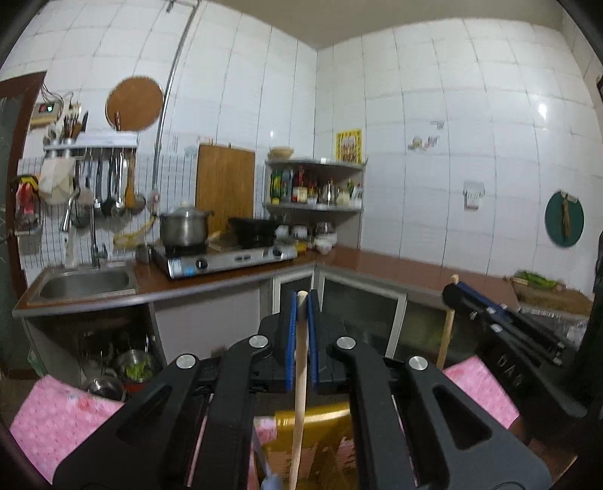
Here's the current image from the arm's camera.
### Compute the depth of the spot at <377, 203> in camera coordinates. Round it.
5 feet

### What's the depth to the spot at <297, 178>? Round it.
5 feet

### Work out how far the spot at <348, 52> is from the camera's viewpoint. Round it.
5 feet

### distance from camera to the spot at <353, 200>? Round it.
6 feet

